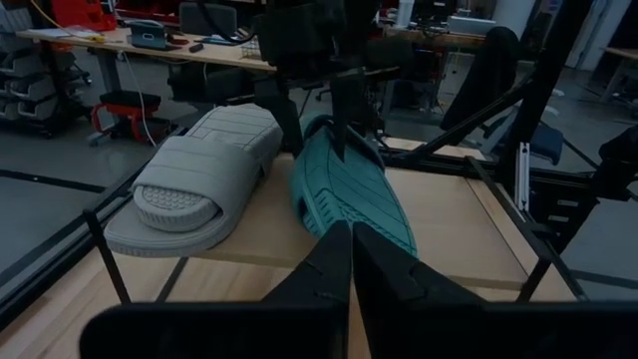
Question: Distance, please: fingertips to the light grey slipper at (194, 174).
Answer: approximately 0.245 metres

